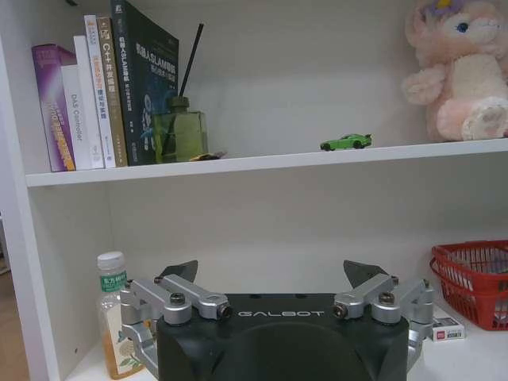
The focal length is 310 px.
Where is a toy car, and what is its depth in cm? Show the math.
Position in the image: (346, 142)
Edge pixels: (319, 144), (372, 140)
Size in the image = sqrt((372 - 319)**2 + (144 - 140)**2) = 53 px
Actual size ~ 8.3 cm
Distance from the camera = focal length * actual size / size in the image = 310 * 8.3 / 53 = 48.5 cm
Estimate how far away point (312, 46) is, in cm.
65.7
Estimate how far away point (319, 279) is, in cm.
72.7
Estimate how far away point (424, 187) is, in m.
0.694
